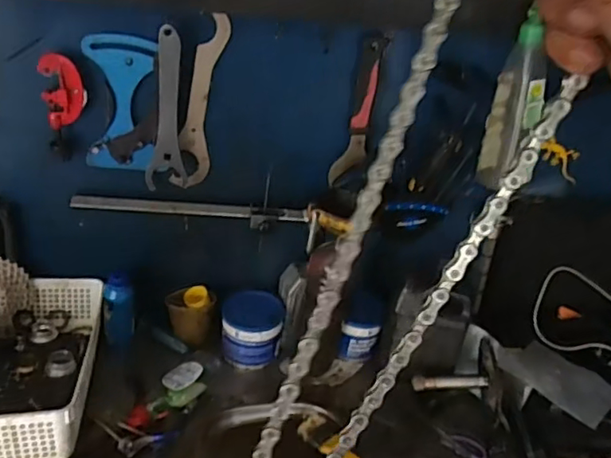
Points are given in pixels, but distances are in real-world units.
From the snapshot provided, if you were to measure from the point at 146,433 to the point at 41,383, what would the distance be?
167 mm

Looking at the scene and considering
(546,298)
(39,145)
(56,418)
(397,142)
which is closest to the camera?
(397,142)

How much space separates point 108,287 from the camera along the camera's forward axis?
90.2 cm

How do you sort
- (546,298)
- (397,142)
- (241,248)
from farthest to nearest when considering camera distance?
(546,298)
(241,248)
(397,142)

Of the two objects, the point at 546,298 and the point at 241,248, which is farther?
the point at 546,298

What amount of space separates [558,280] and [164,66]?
0.784 m

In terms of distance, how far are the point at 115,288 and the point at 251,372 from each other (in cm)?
25.9

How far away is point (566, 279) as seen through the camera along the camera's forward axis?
41.70 inches

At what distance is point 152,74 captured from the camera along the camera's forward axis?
80.9 centimetres

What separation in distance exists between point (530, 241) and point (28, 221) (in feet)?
2.805

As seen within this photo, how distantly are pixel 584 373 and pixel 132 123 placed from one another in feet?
2.612

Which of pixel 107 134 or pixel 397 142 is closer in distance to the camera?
pixel 397 142

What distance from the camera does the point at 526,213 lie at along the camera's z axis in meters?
1.032

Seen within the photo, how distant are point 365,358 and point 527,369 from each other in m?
0.270

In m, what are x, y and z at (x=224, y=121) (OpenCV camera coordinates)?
(-0.124, -0.164, 0.871)

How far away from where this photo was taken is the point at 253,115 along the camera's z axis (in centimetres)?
87.1

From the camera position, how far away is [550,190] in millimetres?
1058

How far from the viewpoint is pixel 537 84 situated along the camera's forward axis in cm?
64.2

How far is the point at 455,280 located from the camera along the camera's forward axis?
0.901 feet

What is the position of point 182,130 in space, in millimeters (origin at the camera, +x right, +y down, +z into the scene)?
(-186, -150, 865)

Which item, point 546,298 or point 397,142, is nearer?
point 397,142

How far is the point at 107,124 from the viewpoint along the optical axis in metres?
0.833

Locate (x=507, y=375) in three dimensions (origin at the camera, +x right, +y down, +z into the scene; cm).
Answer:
(31.2, 22.6, 88.0)
